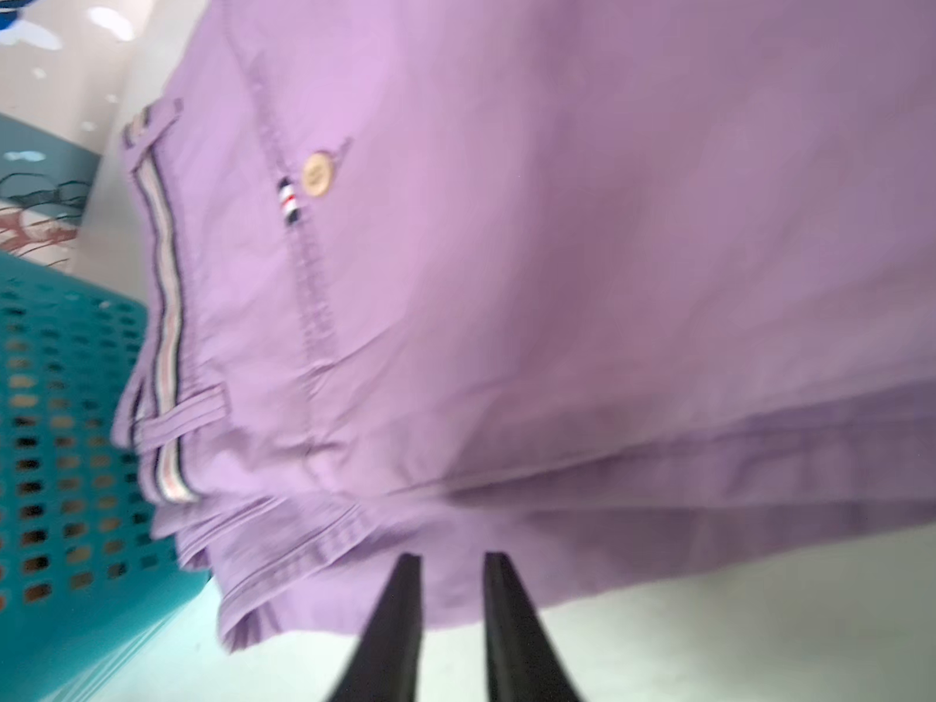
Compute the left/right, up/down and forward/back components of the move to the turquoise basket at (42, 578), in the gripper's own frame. 160mm left, 58mm down, 37mm forward.
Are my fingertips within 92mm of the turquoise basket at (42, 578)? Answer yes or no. No.
